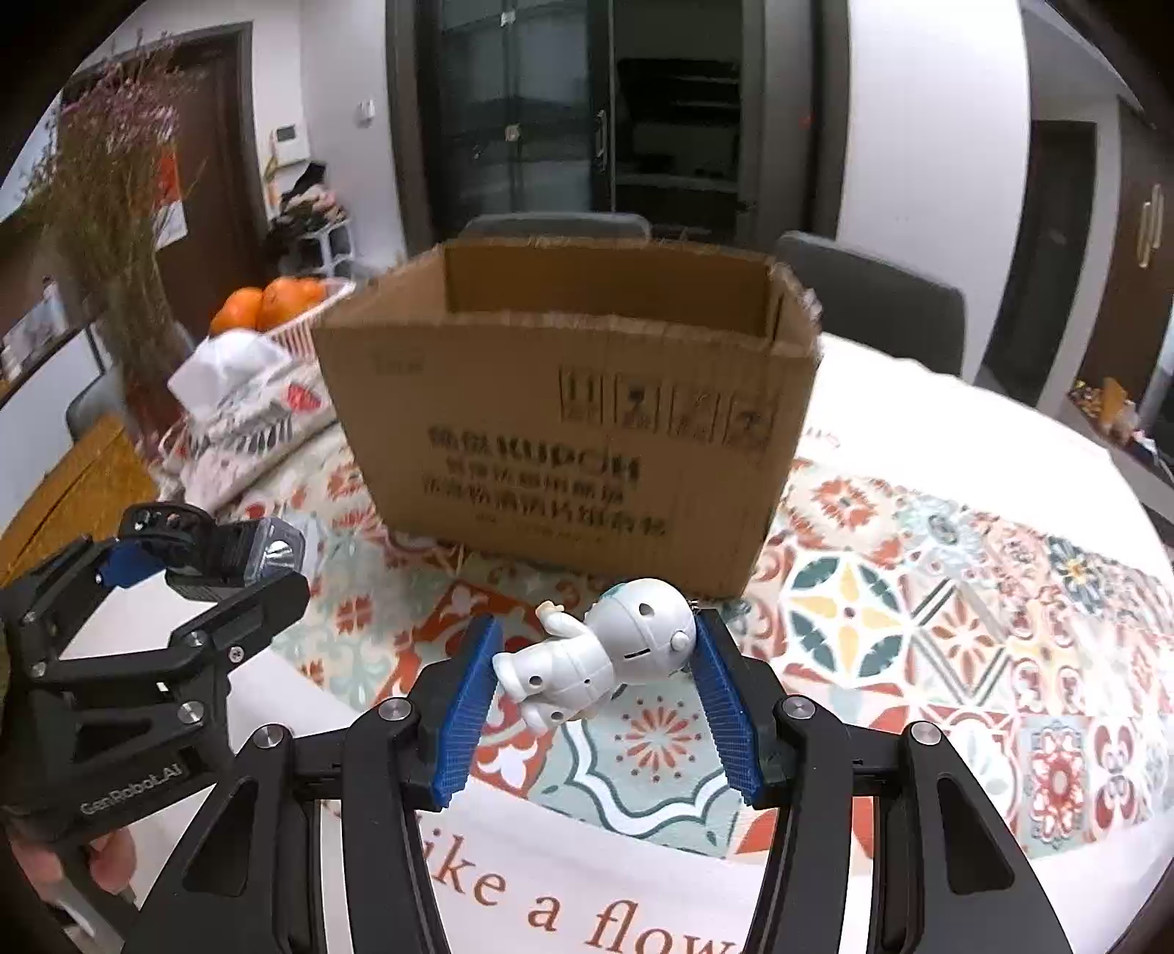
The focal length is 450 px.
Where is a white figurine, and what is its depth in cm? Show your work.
Location: (633, 637)
Opposite edges: (505, 692), (684, 597)
Apparent size = √((684 − 505)² + (692 − 597)²) = 203 px
True size ≈ 4.7 cm
Distance = focal length × true size / apparent size = 450 × 4.7 / 203 = 10.4 cm
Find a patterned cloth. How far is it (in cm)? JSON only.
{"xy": [890, 604], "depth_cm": 23.0}
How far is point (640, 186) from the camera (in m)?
2.458
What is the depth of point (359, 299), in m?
0.206
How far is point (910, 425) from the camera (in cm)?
37.1
